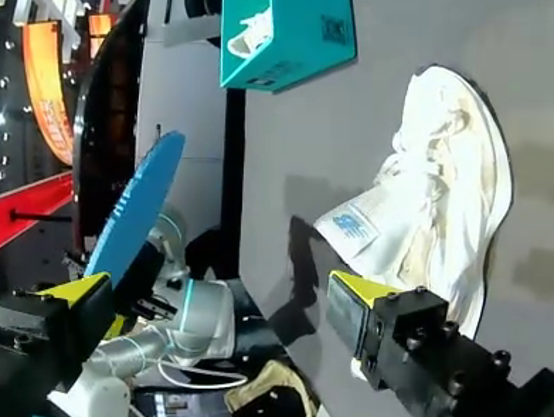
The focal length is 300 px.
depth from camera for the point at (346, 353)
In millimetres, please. The depth is 454 mm.
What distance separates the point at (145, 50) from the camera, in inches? The depth is 87.2 in.
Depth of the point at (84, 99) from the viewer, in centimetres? I'd estimate 210.0 cm.
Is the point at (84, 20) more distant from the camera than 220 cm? yes
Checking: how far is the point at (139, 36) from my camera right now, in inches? The depth is 85.5 in.
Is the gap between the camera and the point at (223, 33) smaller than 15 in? no
